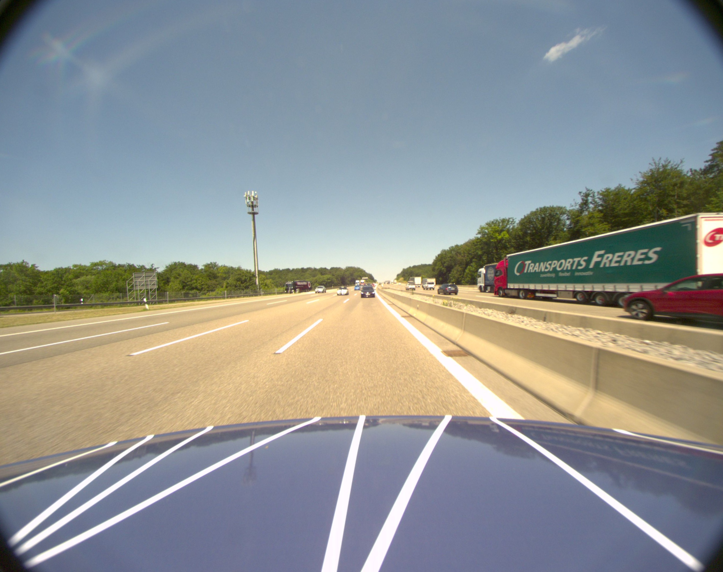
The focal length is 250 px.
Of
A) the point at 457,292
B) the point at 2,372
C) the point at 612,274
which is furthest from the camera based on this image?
the point at 457,292

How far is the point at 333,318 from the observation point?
514 inches

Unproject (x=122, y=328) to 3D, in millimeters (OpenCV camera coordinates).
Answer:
(-10747, 1778, 11334)

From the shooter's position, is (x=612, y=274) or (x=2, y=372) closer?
(x=2, y=372)

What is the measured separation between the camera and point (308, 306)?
829 inches

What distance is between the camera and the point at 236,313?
16.6 meters

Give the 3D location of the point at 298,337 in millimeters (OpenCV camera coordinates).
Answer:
(-2129, 1610, 8441)

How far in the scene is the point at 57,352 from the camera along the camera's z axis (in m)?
7.08

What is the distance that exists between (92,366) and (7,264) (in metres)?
112

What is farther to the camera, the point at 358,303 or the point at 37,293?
the point at 37,293

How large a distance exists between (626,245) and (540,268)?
21.3ft

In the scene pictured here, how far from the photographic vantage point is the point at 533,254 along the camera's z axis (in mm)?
20079

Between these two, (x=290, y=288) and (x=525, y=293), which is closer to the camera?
(x=525, y=293)

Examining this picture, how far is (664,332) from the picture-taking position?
25.1 ft

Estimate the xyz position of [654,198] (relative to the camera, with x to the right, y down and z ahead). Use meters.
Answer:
(69.29, -21.36, 60.41)

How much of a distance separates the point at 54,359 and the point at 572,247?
939 inches

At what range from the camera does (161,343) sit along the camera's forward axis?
8.00 m

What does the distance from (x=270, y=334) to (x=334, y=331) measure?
2330mm

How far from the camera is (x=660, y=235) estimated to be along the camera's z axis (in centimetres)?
1131

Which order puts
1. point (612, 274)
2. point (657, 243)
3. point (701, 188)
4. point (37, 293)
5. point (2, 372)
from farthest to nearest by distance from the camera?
1. point (37, 293)
2. point (701, 188)
3. point (612, 274)
4. point (657, 243)
5. point (2, 372)

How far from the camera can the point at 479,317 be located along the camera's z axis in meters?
7.81

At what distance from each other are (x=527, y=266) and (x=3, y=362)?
88.0 feet

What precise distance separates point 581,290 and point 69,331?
26.5 metres
